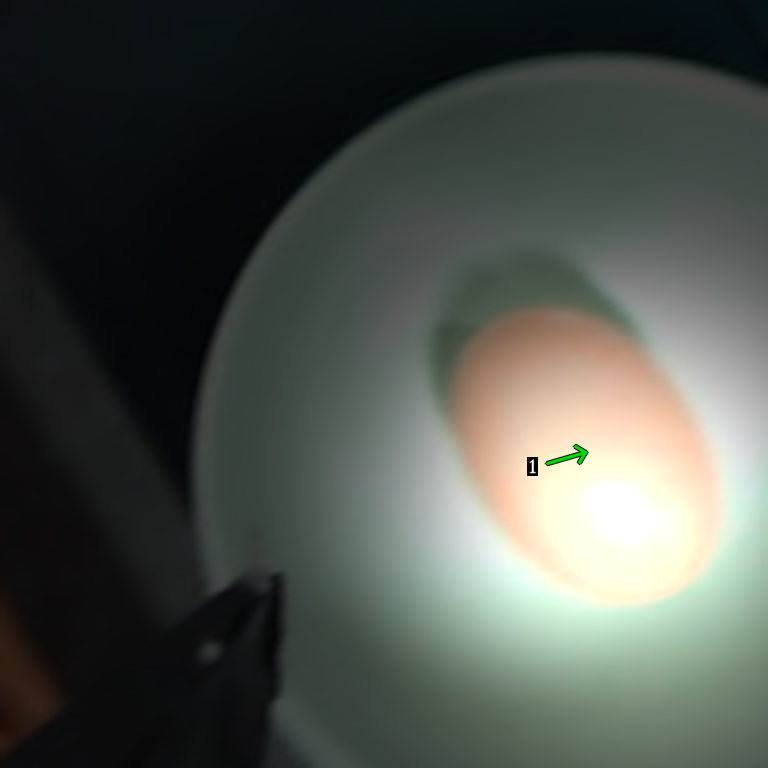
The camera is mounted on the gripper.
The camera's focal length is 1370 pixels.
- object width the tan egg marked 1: 4 centimetres
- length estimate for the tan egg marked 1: 6 centimetres
